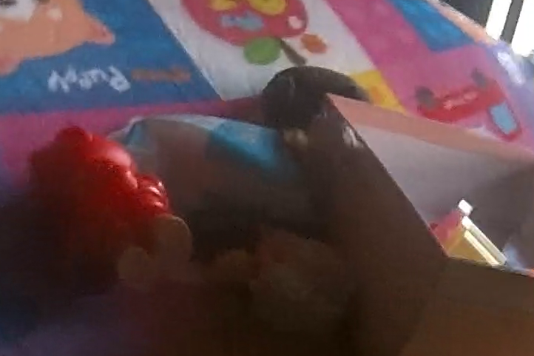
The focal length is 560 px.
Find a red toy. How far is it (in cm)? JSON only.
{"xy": [117, 226], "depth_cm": 22.4}
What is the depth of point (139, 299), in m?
0.238
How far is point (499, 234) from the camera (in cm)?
38.4
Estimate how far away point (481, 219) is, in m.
0.382
